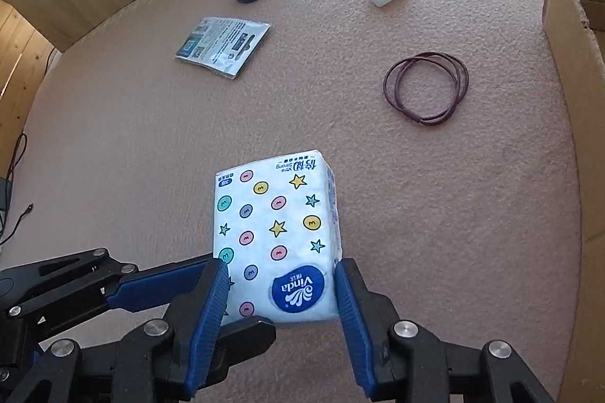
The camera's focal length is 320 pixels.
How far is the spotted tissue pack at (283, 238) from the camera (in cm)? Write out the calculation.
Physical span: about 5.3 cm
Opposite edges: (214, 246), (339, 233)
Span in pixels = sqrt((339 - 214)^2 + (246 - 233)^2) = 126 px
Distance from the camera = focal length * physical span / span in pixels = 320 * 5.3 / 126 = 13.5 cm
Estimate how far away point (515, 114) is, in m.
0.15
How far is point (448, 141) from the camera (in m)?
0.17
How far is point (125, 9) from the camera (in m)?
0.47
